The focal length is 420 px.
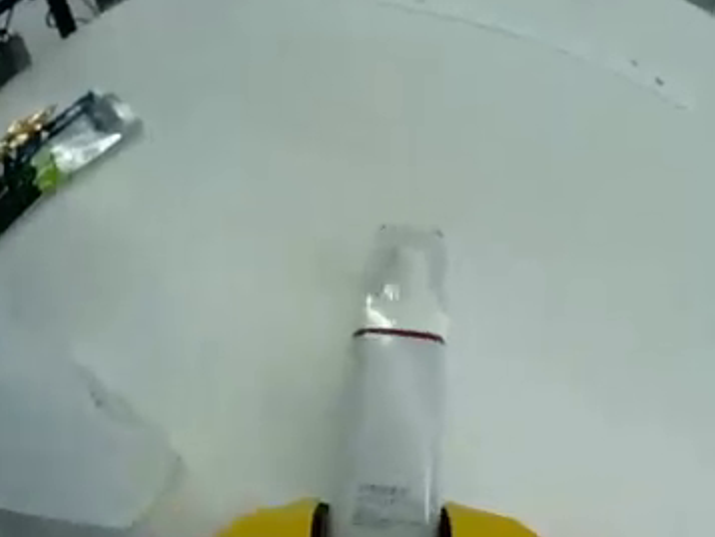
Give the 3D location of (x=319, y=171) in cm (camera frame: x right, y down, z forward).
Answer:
(-1.9, -4.7, 20.1)

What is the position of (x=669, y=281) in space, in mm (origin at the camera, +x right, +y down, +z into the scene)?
(143, 2, 156)

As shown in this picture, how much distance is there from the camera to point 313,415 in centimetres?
13.4

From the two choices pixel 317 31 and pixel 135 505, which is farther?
pixel 317 31

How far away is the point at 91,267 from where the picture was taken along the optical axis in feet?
0.582

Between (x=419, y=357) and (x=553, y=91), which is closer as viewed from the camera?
(x=419, y=357)

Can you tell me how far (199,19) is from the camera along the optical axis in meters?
0.356

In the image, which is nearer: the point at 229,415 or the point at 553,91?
the point at 229,415

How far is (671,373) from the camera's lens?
0.132 meters

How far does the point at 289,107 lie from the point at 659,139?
0.237m

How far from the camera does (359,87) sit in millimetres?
245

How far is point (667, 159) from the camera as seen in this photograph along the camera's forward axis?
0.206 meters

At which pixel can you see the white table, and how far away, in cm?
(621, 213), 18.0 cm

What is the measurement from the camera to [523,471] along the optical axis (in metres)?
0.118

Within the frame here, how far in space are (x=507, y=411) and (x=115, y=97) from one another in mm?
335

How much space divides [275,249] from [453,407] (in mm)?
95

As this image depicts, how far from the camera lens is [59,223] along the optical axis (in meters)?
0.199

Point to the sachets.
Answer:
[41,149]

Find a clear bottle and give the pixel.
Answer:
(393, 393)

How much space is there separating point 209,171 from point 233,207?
3.4cm
